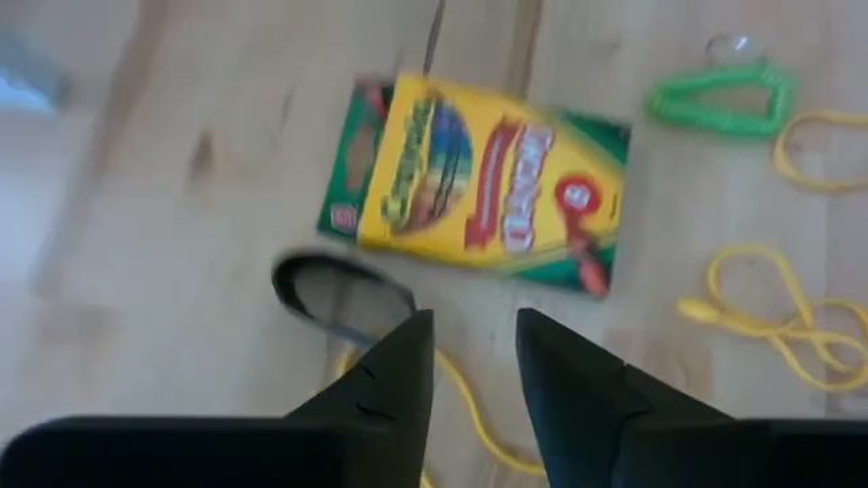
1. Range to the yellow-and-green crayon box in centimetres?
16.7 cm
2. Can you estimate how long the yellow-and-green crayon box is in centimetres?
11.3 cm
